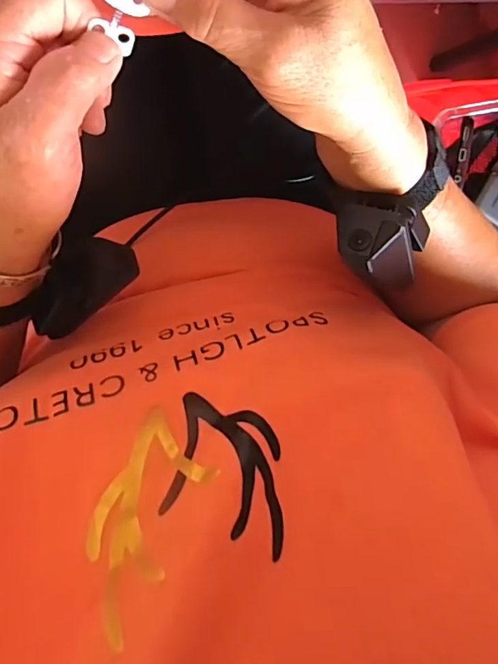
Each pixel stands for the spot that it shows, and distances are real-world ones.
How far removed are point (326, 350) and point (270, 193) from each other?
0.200 metres

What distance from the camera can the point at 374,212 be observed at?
0.222 meters

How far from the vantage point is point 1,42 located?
16.1 centimetres

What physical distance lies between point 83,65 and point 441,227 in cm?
20.3

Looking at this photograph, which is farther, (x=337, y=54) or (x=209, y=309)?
(x=209, y=309)

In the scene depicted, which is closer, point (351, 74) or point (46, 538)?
point (351, 74)

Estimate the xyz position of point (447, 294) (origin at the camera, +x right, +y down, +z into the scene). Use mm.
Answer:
(125, -28, 303)

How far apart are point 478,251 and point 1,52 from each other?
0.268 metres

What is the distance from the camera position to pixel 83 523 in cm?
21.2

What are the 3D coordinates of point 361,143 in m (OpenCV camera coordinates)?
(0.052, -0.088, 0.207)

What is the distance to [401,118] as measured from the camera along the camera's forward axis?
0.205 m

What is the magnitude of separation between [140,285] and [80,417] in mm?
118

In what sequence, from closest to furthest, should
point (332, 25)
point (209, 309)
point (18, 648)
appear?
1. point (332, 25)
2. point (18, 648)
3. point (209, 309)

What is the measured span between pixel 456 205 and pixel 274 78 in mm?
146

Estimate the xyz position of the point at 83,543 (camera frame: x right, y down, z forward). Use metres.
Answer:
(-0.059, 0.070, 0.209)

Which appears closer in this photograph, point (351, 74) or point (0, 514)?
point (351, 74)

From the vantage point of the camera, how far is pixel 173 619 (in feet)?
0.600

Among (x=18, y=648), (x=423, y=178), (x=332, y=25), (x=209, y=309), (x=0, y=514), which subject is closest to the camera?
(x=332, y=25)

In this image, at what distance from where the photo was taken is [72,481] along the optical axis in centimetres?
22.0

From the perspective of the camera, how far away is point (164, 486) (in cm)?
21.4

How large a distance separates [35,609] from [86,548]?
0.070ft

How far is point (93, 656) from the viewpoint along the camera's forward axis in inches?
7.28

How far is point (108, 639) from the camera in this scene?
18.6 centimetres
